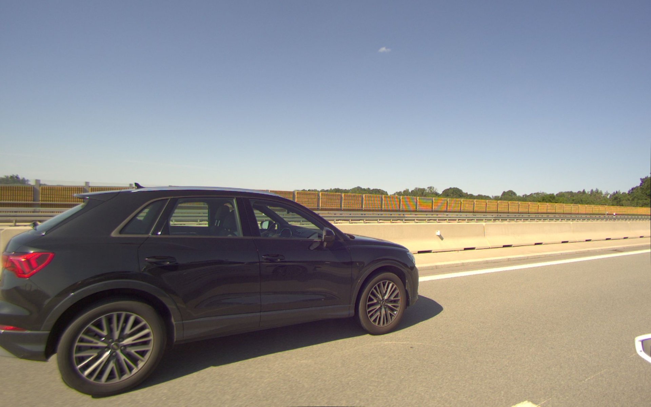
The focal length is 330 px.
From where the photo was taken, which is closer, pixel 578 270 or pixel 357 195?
pixel 578 270

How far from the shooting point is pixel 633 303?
5444 mm

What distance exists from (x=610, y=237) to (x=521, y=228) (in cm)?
634

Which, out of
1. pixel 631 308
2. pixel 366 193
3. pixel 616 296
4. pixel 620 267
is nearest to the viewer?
pixel 631 308

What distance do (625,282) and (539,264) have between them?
1.96m

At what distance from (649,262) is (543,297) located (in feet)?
22.1

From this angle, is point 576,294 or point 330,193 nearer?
point 576,294

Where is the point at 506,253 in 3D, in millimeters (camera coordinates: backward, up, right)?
(-10035, -1361, 5374)

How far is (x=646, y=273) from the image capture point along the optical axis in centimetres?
801

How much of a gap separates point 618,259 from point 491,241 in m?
3.45

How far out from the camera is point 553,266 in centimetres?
866

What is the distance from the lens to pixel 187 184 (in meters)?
20.1

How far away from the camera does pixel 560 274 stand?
7529 millimetres

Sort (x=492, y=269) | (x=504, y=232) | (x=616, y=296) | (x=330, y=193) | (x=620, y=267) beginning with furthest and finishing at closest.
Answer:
(x=330, y=193)
(x=504, y=232)
(x=620, y=267)
(x=492, y=269)
(x=616, y=296)

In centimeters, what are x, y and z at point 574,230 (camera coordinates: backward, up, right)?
(-1464, -102, 1082)

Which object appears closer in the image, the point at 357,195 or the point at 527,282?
the point at 527,282

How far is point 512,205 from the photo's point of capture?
123ft

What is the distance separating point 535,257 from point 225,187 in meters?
17.2

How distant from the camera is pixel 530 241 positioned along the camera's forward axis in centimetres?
1257

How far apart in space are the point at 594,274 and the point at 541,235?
233 inches

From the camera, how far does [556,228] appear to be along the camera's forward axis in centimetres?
1388

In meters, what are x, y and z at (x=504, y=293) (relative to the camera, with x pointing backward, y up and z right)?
(-5.75, -1.45, 3.03)

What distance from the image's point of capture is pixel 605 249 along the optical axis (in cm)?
1204
